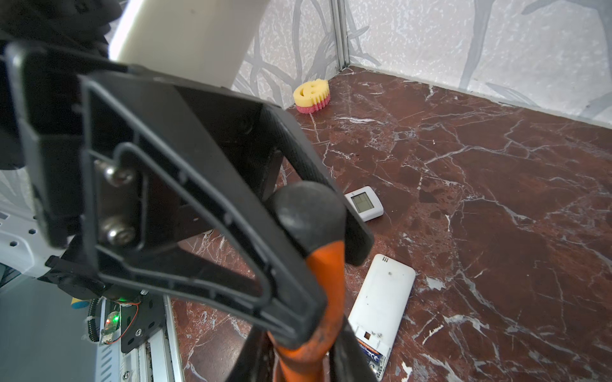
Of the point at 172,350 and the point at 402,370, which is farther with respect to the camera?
the point at 172,350

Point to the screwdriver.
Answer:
[323, 264]

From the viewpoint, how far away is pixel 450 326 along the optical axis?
248mm

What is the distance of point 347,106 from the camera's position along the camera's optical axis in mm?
572

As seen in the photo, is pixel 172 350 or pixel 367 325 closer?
pixel 367 325

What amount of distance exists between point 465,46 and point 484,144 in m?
0.231

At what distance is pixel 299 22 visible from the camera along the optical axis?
0.629 metres

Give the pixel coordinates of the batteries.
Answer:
(370, 355)

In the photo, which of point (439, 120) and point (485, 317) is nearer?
point (485, 317)

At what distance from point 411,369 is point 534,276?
0.178 m

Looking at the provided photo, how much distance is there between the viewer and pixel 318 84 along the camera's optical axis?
604 mm

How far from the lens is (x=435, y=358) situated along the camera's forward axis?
23.6cm

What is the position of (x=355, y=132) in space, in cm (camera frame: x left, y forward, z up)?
(-13.2, 49.7, 12.9)

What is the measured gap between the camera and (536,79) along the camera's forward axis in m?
0.400

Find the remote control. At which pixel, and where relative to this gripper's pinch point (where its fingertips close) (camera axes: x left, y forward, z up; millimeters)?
[381,304], offset (-104, 171, -79)

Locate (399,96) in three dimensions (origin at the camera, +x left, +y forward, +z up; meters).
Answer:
(-0.250, 0.532, 0.223)

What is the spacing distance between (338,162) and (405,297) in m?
0.269

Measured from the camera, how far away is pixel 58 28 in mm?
97

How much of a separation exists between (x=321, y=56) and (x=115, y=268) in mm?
798

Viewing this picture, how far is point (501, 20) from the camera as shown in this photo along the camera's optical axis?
39.6 cm
